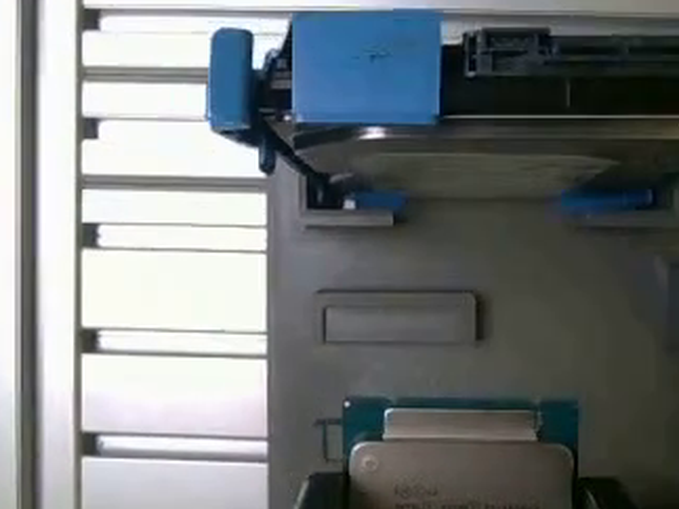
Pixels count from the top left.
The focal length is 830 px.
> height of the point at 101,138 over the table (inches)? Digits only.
0.0
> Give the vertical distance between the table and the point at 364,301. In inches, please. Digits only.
0.7
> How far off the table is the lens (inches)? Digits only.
12.0
